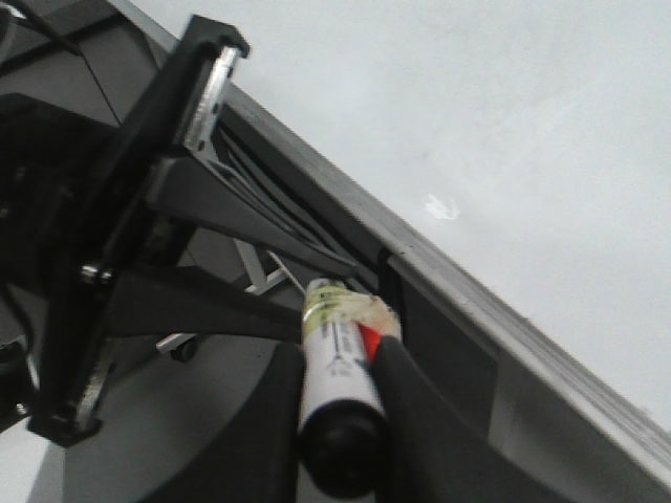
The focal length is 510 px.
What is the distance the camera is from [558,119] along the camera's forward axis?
0.27 meters

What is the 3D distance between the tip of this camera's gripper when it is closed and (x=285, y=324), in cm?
5.2

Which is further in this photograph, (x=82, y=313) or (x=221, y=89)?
(x=221, y=89)

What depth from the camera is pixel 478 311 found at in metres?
0.28

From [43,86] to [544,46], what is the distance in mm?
810

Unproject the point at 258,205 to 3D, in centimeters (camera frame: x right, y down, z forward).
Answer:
(-2.8, -1.2, 17.5)

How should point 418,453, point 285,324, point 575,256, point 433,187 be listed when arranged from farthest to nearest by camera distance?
point 433,187
point 575,256
point 285,324
point 418,453

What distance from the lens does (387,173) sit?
13.48 inches

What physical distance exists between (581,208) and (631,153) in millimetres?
33

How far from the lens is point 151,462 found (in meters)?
1.20

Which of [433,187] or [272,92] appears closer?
[433,187]

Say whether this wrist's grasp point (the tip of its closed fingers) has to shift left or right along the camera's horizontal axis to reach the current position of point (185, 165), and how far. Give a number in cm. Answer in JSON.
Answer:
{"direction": "left", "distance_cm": 5.2}

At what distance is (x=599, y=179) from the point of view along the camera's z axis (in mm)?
252

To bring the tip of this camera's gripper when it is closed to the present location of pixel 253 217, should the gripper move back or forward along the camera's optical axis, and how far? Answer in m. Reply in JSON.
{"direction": "forward", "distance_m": 0.053}

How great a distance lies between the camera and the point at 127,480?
1.18 metres

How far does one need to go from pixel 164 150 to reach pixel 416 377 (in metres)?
0.13

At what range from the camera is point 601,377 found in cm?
23.9

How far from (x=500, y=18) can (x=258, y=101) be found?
0.23m

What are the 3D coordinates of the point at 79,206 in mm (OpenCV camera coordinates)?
(-84, -11, 166)

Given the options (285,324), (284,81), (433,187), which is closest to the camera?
(285,324)

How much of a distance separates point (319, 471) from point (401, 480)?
1.5cm

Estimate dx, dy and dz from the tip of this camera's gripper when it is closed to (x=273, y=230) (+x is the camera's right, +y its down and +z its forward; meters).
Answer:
(-0.023, -0.035, 0.053)

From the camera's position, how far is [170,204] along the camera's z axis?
173 millimetres

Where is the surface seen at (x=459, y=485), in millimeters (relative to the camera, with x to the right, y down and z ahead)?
(14, 29, 62)

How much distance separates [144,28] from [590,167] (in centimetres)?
56.8

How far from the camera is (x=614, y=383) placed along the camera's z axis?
23.5 cm

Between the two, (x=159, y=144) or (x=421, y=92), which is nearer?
(x=159, y=144)
